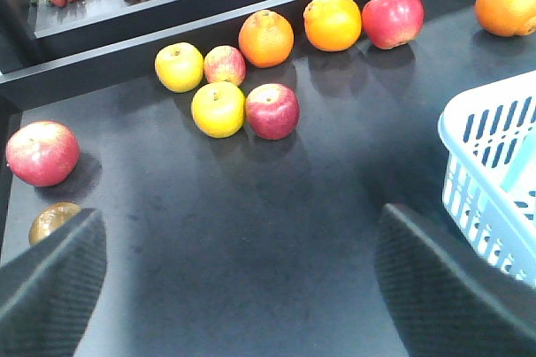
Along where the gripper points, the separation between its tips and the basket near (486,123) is 13.0 inches.
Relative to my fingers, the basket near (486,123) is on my right.
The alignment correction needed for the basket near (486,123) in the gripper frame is 10.3 inches right and 3.8 inches down.
